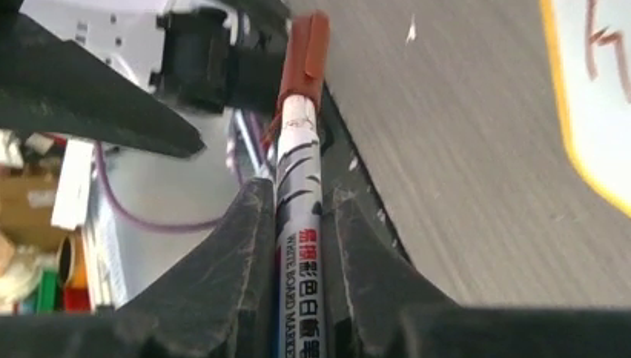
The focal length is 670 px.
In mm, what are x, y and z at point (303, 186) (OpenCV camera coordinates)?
(-3, 1, 138)

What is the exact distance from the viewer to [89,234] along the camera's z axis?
1054 mm

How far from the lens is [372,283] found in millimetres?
89

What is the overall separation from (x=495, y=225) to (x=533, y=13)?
0.14 m

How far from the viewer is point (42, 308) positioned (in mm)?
2931

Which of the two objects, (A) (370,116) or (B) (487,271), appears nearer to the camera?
(B) (487,271)

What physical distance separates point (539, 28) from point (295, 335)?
1.203 feet

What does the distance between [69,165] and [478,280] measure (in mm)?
849

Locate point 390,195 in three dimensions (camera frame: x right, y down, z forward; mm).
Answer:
(58, 12, 517)

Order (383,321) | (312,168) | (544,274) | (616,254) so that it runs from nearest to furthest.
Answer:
(383,321) → (312,168) → (616,254) → (544,274)

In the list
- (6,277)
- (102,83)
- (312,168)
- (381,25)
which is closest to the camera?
(312,168)

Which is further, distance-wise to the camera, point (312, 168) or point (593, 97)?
point (593, 97)

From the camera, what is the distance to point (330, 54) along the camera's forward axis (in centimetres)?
59.6

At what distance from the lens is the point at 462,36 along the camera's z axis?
47.0cm

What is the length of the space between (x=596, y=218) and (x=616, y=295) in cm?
4.3

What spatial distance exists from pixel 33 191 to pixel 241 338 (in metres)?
3.17

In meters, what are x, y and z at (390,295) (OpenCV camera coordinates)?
(0.009, 0.014, 0.085)

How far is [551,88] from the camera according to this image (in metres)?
0.41

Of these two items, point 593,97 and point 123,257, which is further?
point 123,257

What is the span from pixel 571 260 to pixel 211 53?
1.069ft

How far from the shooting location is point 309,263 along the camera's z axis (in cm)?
11.4

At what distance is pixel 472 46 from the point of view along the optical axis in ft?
1.51

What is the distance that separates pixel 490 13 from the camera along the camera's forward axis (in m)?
0.45
